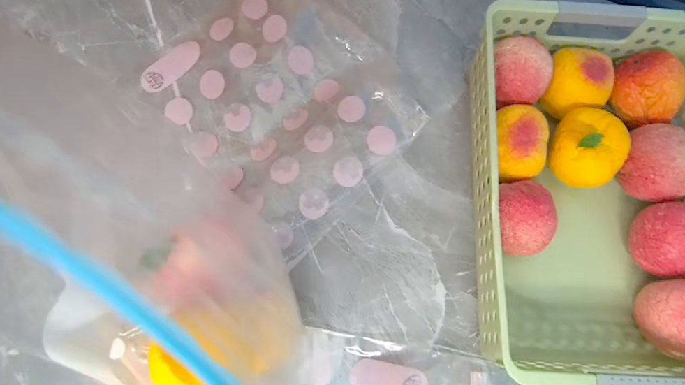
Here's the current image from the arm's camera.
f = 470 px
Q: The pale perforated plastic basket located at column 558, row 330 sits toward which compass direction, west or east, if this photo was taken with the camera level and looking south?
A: west
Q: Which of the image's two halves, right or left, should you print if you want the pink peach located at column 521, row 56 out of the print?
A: left
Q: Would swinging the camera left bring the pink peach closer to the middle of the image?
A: no
